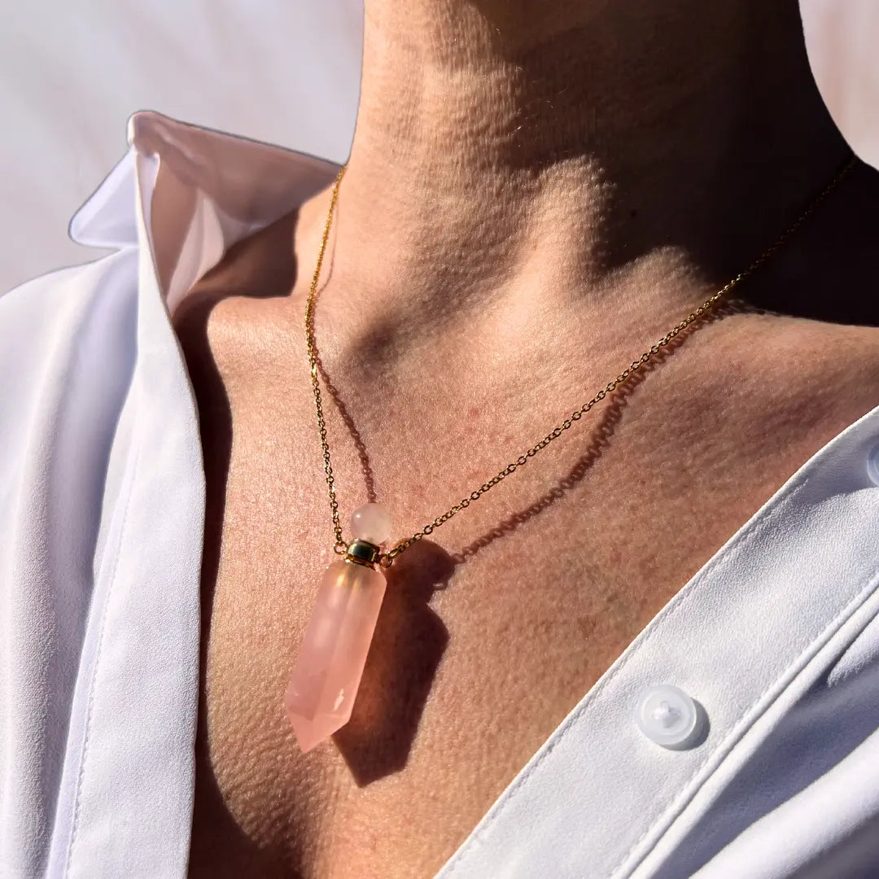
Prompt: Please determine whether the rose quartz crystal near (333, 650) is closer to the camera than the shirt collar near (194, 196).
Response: yes

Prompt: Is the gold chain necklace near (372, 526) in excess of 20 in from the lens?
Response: no

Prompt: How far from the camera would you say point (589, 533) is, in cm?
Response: approximately 26.0 cm

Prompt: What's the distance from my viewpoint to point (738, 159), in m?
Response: approximately 0.285 m

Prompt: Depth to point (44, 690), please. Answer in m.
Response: approximately 0.252 m

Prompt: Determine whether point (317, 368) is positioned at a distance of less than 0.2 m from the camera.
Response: no

